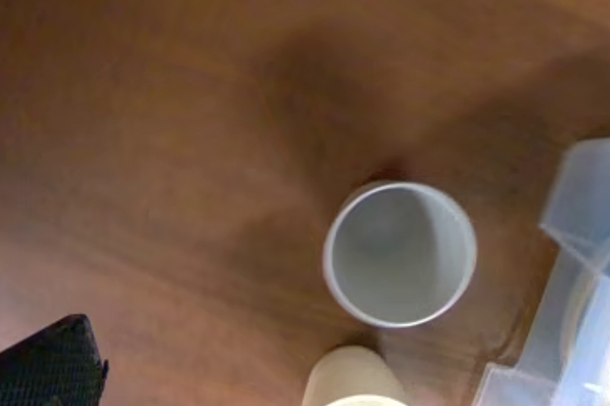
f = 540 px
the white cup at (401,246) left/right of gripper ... right
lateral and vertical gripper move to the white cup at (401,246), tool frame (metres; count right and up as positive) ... (0.02, -0.15)
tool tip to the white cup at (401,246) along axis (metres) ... 0.23
